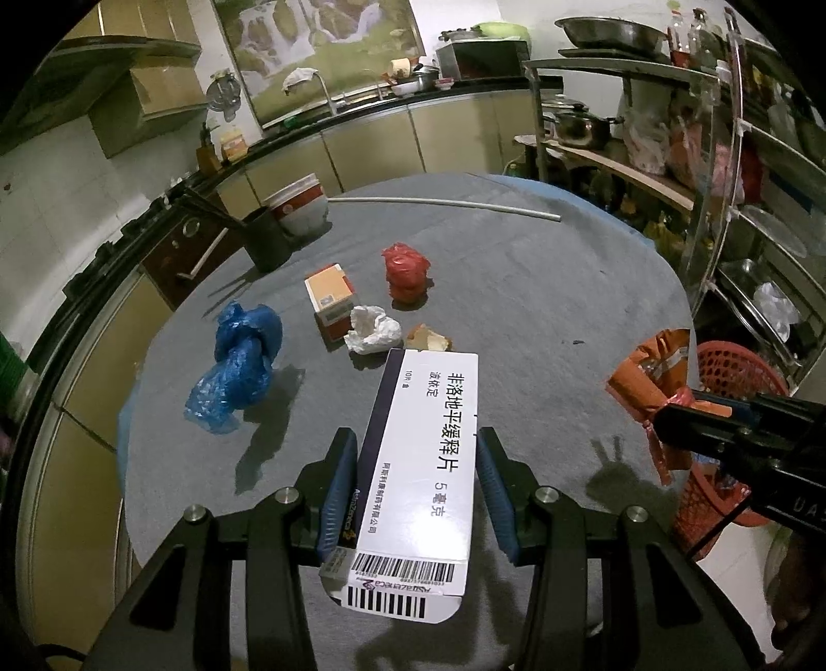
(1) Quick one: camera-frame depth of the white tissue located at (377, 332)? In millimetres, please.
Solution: 304 mm
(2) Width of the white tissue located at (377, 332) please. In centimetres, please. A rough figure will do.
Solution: 5 cm
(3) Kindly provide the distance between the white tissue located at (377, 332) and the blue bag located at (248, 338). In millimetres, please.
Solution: 123 mm
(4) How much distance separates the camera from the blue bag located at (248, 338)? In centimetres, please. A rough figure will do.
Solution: 26 cm
